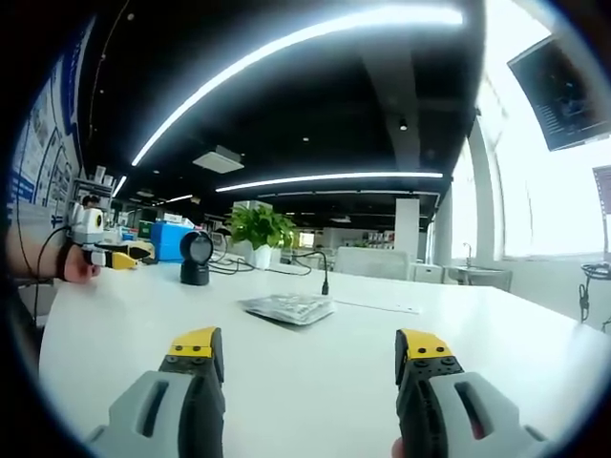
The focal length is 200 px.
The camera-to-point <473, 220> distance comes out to 2.15 m.
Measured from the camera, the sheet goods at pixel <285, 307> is 0.32 m away.
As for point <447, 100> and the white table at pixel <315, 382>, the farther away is point <447, 100>.
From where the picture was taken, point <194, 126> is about 2.70 m away.
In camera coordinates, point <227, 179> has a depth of 4.91 m.
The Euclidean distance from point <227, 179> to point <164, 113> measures 2.83 m.
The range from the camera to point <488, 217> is 1.60 m.
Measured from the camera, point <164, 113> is 2.13 m away.
